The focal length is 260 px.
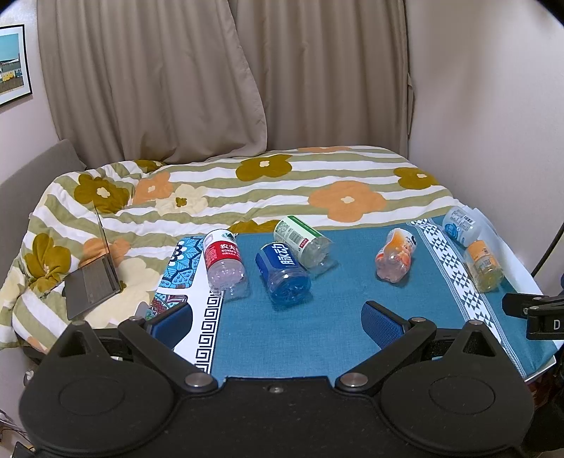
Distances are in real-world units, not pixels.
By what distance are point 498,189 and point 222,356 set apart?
1.110m

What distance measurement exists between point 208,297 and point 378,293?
28.1cm

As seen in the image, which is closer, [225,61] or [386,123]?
[225,61]

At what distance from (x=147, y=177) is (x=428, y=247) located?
1.370m

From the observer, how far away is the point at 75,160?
1257 mm

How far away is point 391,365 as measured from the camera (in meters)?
0.066

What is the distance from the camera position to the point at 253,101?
47.15 inches

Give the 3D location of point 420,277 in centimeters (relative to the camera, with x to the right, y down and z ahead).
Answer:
(25.3, 5.9, 41.1)

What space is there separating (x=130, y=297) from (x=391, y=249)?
68.5 cm

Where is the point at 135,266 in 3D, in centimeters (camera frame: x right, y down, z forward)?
(-47.0, 7.4, 78.5)

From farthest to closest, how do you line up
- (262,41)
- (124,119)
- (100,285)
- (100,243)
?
1. (124,119)
2. (262,41)
3. (100,243)
4. (100,285)

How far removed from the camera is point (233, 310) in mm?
403

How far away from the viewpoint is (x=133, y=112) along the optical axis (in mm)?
1248

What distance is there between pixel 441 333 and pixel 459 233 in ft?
1.549

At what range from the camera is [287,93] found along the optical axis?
4.282 ft

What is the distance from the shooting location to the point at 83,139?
1.246 metres

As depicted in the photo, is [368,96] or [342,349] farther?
[368,96]

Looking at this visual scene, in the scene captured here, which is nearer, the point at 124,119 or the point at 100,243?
the point at 100,243

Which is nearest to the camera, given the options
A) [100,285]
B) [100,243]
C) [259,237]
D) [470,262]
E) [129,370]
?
[129,370]

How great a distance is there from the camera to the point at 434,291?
0.384 meters

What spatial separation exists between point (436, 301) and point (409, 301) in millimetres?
50

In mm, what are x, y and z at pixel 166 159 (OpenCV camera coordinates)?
(-720, -557, 1550)

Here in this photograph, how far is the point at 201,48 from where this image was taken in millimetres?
1038
